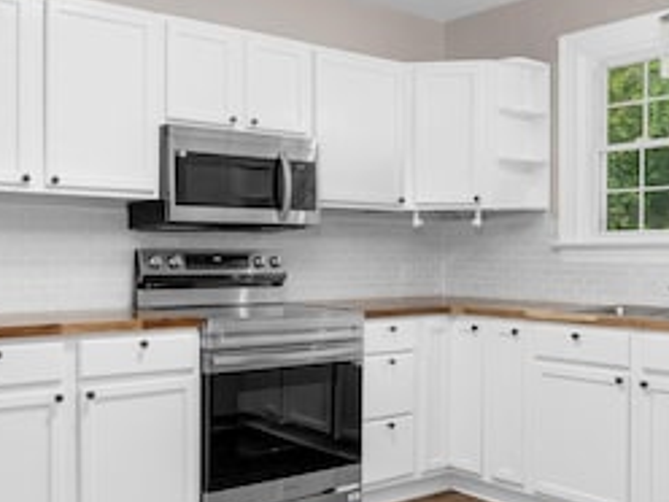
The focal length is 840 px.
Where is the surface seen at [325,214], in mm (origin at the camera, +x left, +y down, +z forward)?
(55, -193, 4454)

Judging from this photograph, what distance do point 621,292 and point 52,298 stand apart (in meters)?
2.67

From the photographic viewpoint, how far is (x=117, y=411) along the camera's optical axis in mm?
3013

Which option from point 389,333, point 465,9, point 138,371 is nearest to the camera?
point 138,371

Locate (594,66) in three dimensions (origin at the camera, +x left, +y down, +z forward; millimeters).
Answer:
(-1333, -951, 4378)

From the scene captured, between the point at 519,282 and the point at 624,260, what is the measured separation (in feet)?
2.08

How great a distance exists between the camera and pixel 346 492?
3639 millimetres

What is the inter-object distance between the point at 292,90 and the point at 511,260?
5.26 ft

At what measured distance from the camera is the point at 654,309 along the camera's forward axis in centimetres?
393

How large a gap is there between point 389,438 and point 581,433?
0.84 metres

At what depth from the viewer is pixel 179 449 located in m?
3.17

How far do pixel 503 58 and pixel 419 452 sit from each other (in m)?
2.25

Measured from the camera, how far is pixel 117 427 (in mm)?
3011

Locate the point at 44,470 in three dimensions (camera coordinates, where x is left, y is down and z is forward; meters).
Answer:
(1.00, 0.75, 2.85)

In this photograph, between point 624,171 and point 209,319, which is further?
point 624,171

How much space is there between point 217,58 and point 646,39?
2.06 metres

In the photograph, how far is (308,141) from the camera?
12.9ft

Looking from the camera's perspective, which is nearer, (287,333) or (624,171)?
(287,333)

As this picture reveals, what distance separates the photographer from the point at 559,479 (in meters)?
3.63

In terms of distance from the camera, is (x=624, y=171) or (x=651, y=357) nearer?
(x=651, y=357)

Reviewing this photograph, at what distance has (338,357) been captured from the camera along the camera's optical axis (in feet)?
11.8

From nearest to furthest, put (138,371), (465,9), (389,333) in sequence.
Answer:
(138,371), (389,333), (465,9)

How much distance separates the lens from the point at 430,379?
13.2 ft
